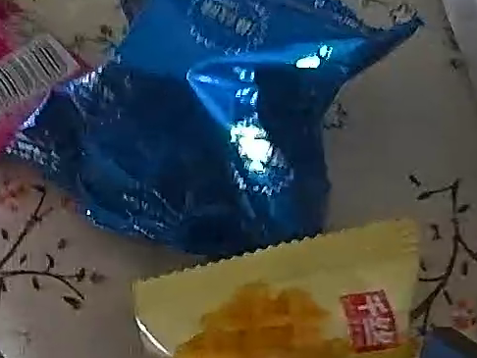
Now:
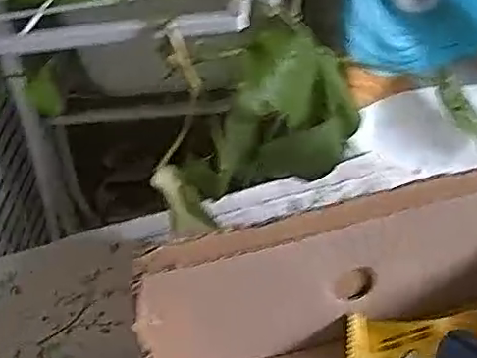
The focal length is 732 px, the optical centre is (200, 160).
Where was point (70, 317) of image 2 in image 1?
out of view
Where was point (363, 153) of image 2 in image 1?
out of view
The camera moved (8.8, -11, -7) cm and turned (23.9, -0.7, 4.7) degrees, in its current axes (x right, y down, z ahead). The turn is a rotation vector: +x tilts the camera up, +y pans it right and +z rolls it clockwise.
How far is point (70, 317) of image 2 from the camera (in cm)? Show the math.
In image 1: out of view, so can't triangulate
Depth ≈ 41.1 cm
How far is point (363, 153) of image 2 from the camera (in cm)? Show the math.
In image 1: out of view, so can't triangulate
Depth ≈ 46.6 cm
